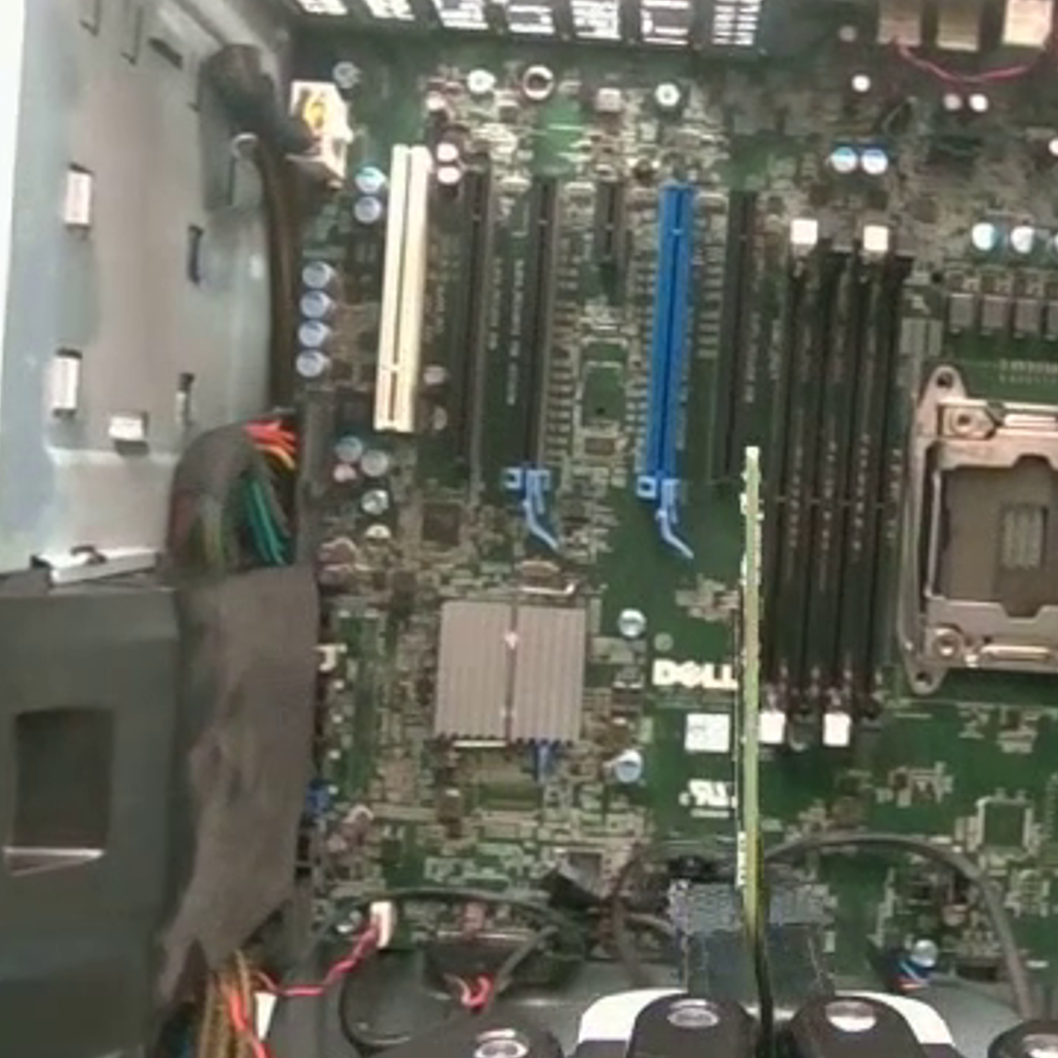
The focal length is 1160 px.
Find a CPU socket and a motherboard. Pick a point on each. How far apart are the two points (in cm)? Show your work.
CPU socket: at (1024, 565), depth ~ 36.6 cm
Motherboard: at (1003, 318), depth ~ 36.0 cm
Difference in the image plane ~ 7.8 cm
Depth difference = 36.6 - 36.0 = 0.6 cm
Distance = sqrt(difference in the image plane**2 + depth difference**2) = sqrt(7.8**2 + 0.6**2) = 7.8 cm
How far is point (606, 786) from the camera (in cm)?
36.6
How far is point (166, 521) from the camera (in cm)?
29.2
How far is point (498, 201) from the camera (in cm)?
36.2
